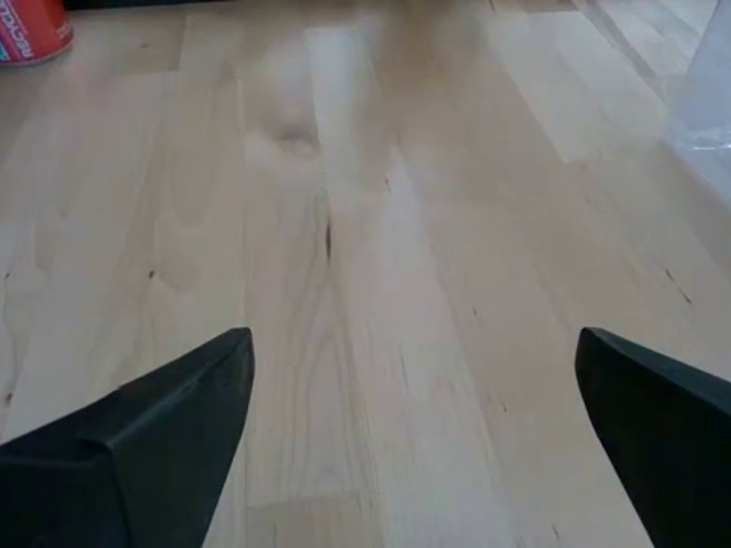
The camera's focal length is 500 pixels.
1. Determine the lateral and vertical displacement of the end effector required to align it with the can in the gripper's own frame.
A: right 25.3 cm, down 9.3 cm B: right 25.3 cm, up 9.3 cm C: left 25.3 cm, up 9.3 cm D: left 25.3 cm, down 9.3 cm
C
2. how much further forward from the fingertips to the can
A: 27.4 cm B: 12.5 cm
A
